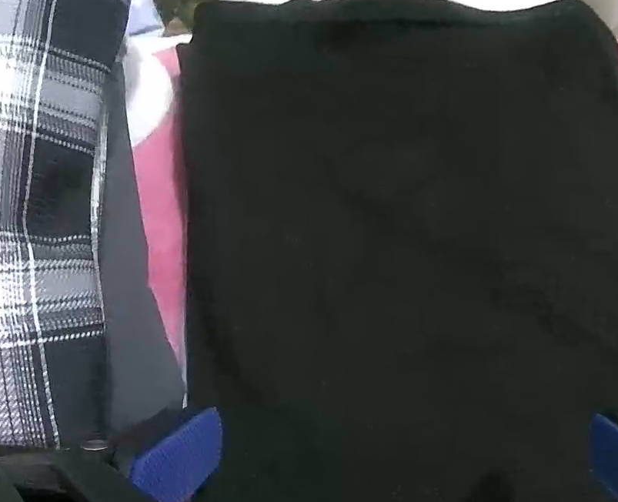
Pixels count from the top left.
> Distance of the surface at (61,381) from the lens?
About 13.3 centimeters
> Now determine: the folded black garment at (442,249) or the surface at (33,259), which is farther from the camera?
The folded black garment at (442,249)
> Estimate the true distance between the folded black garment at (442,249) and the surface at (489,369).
About 5.1 centimeters
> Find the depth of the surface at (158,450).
About 10.0 centimeters
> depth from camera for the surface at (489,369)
About 20.1 centimeters
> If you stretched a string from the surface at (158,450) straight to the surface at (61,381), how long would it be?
About 4.8 centimeters
